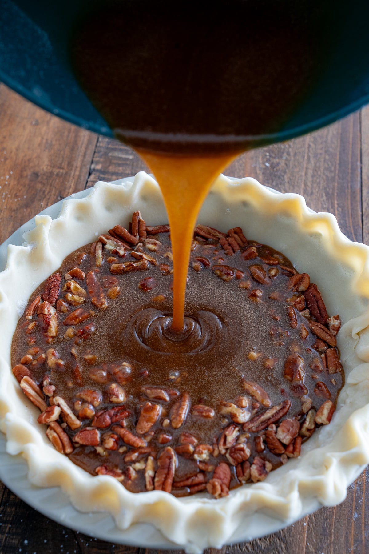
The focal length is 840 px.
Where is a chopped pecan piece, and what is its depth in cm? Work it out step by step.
Position in the image: (165, 470)
Opposite edges: (162, 490), (168, 446)
Size in the image = √((168 − 162)² + (490 − 446)²) = 44 px
Actual size ≈ 2.6 cm
Distance = focal length × actual size ÷ size in the image = 840 × 2.6 ÷ 44 = 49.6 cm
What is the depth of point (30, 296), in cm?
59.3
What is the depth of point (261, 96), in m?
0.462
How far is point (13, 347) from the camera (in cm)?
56.4
